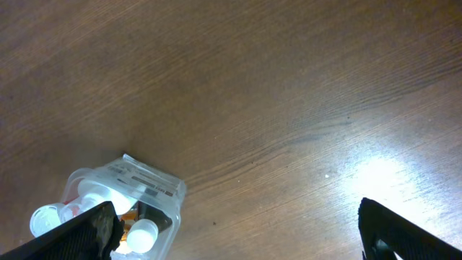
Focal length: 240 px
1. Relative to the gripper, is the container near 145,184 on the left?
yep
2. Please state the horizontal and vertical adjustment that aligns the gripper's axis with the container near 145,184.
left by 0.112 m and down by 0.124 m
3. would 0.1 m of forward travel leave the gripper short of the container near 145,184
yep
